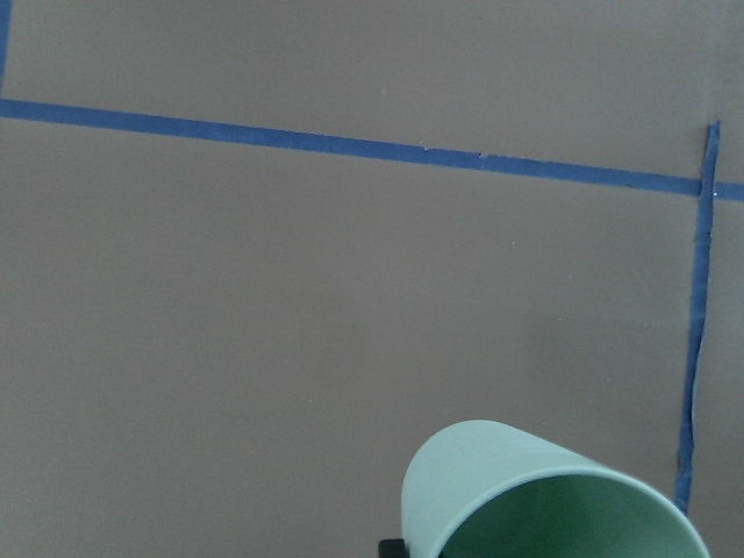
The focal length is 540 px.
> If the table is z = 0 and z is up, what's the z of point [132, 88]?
approx. 0.0 centimetres
